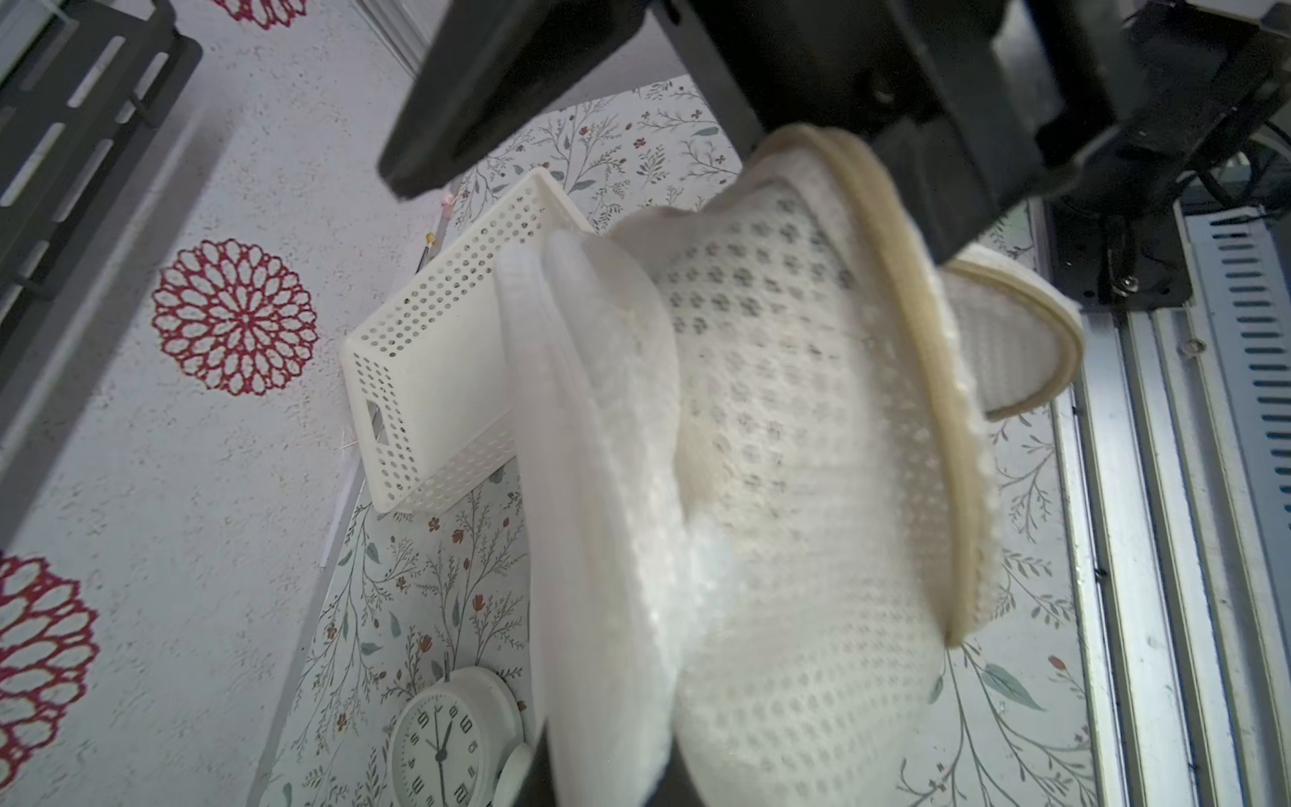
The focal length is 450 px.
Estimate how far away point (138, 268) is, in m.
0.442
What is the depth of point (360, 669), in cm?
49.7
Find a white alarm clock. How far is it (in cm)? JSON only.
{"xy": [459, 732], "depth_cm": 38.9}
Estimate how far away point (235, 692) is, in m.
0.527
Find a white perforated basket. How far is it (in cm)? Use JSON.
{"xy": [423, 362], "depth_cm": 61.2}
